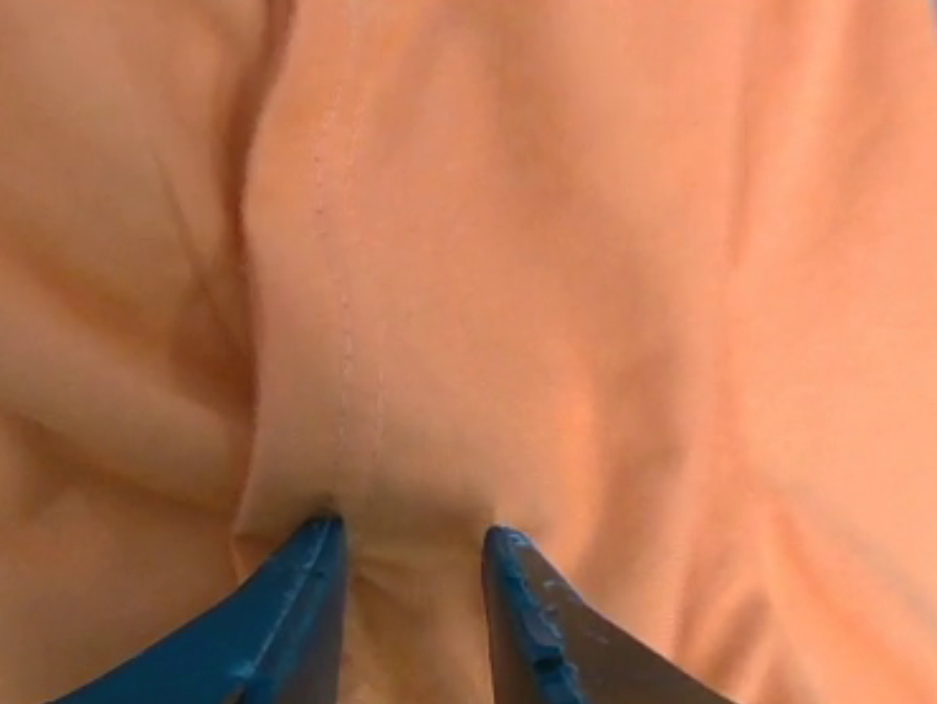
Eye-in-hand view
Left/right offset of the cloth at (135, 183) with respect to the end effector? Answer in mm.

left by 38

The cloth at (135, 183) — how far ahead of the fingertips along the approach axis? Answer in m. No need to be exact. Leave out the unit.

0.03

